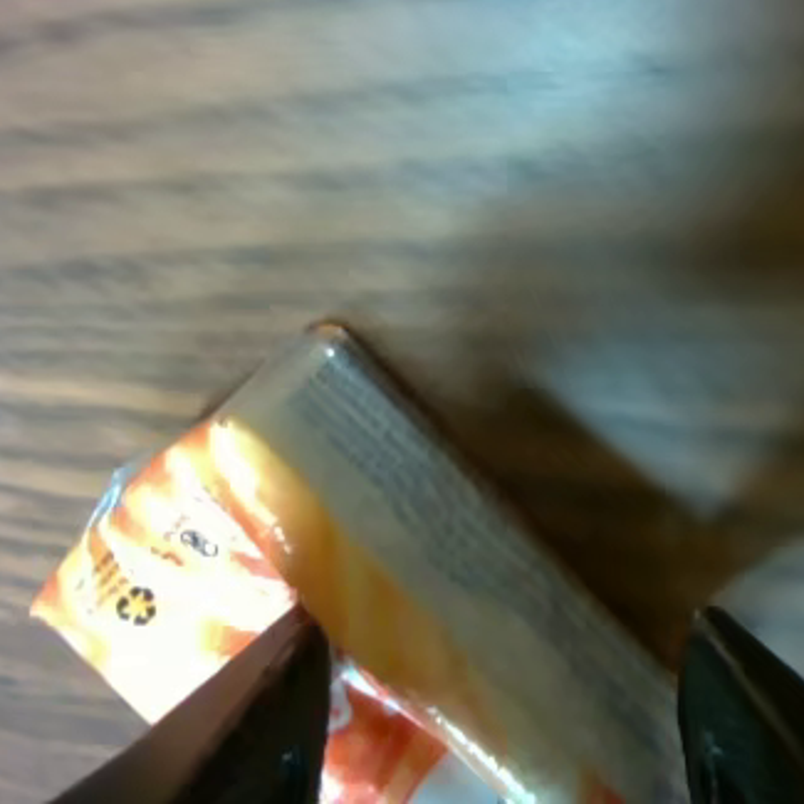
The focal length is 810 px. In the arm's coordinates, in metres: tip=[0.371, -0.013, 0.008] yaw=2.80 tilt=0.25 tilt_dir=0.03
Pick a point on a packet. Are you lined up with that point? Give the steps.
Packet: at (305, 505)
Where the gripper would land: (498, 650)
Gap right in the picture ~ -0.020 m
Gap up in the picture ~ 0.021 m
Picture right, in the arm's axes = (cos(yaw), sin(yaw)) = (cos(2.80), sin(2.80)) = (-0.942, 0.335)
Picture up, in the arm's axes = (-sin(yaw), cos(yaw)) = (-0.335, -0.942)
Move = gap right * picture right + gap up * picture up = -0.020 * (-0.942, 0.335) + 0.021 * (-0.335, -0.942) = (0.012, -0.026) m
New position = tip + move = (0.371, -0.013) + (0.012, -0.026) = (0.383, -0.039) m
Distance to move = sqrt(0.012**2 + (-0.026)**2) = 0.029 m
Lined up (within 0.02 m)? 0.029 >= 0.02, so no
